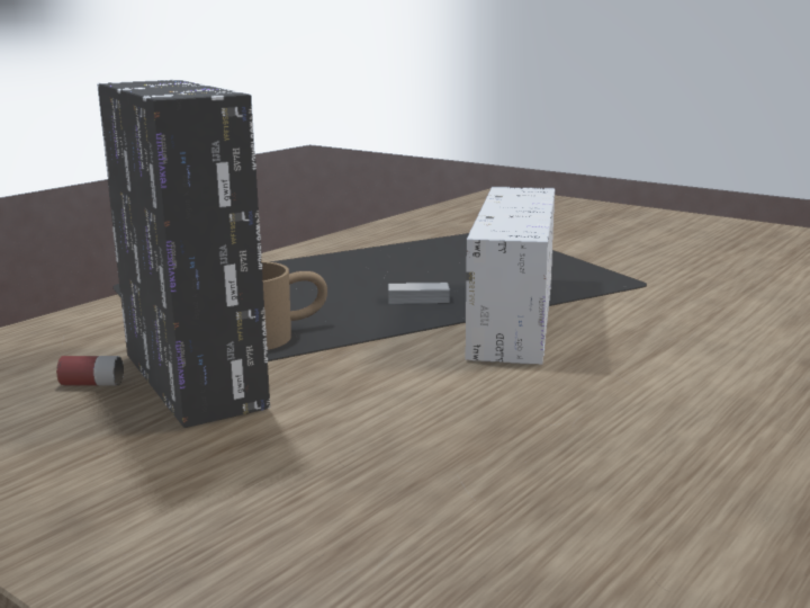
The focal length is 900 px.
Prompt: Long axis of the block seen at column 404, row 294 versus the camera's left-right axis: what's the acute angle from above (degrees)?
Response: 1°

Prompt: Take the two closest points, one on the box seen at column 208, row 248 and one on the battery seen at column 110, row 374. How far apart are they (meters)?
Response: 0.014 metres

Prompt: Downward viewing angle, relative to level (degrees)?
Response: 18°

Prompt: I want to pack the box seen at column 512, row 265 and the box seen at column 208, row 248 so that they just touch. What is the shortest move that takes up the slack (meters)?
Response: 0.195 metres

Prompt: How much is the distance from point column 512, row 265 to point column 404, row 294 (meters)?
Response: 0.216 metres

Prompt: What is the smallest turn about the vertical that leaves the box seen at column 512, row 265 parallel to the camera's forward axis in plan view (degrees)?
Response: 11°

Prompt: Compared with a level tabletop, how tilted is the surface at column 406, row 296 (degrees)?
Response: 89°

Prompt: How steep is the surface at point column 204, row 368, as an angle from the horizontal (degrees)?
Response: 90°

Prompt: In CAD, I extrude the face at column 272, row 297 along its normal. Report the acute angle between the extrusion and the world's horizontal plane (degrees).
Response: 1°

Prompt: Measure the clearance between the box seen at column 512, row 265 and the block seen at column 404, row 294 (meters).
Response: 0.037 metres

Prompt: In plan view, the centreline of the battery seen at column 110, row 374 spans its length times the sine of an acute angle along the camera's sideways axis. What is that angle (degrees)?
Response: 88°

